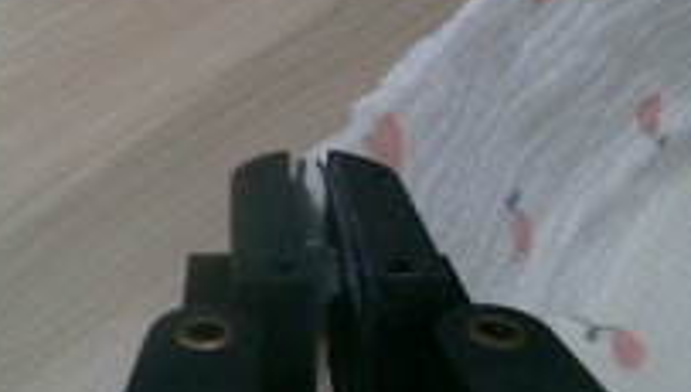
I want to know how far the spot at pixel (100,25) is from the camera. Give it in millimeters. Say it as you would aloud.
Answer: two hundred ninety millimetres
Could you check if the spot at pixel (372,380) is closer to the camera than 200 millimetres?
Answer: yes
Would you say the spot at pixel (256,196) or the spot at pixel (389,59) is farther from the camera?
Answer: the spot at pixel (389,59)
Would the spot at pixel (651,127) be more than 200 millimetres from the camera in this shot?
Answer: yes
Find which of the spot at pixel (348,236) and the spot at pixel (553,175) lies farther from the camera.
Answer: the spot at pixel (553,175)
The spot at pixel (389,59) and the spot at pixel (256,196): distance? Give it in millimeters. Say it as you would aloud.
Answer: two hundred forty-six millimetres
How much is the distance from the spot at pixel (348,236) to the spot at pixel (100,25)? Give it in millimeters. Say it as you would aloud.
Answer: two hundred thirty-eight millimetres
